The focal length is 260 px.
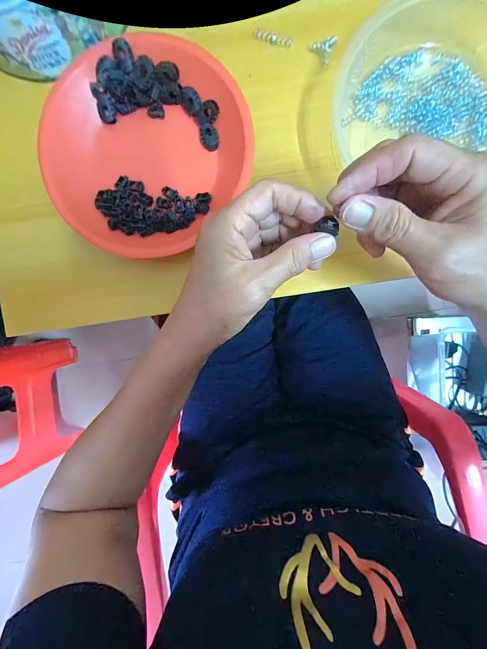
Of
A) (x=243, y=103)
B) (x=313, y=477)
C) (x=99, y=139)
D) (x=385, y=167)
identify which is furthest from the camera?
(x=313, y=477)

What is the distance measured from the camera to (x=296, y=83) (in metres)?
0.260

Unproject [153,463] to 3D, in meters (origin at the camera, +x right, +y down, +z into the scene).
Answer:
(-0.094, 0.145, 0.275)

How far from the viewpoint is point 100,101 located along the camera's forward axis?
255mm

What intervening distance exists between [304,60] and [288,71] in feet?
0.059

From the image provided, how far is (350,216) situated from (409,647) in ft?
0.842

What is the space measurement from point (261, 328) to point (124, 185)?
25.7 cm

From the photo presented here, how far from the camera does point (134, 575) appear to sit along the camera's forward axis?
22.0 cm

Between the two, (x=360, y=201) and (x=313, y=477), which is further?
(x=313, y=477)

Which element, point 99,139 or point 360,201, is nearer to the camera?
point 360,201

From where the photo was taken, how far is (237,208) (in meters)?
0.161

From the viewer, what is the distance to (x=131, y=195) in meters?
0.264

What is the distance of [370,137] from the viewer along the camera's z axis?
259 millimetres

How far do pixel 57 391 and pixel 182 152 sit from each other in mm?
820

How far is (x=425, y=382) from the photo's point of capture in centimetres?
53.7

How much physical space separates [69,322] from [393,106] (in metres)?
0.468

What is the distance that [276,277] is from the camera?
16.8cm

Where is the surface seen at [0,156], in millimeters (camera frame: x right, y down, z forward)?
(-271, -187, 294)

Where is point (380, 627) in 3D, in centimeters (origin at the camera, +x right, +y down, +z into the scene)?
(8.5, 18.8, 16.3)

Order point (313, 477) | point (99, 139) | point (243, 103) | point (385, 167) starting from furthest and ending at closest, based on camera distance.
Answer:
1. point (313, 477)
2. point (99, 139)
3. point (243, 103)
4. point (385, 167)

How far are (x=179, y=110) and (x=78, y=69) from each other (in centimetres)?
9.3

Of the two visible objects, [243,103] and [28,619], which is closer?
[28,619]

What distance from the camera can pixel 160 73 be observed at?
244 millimetres
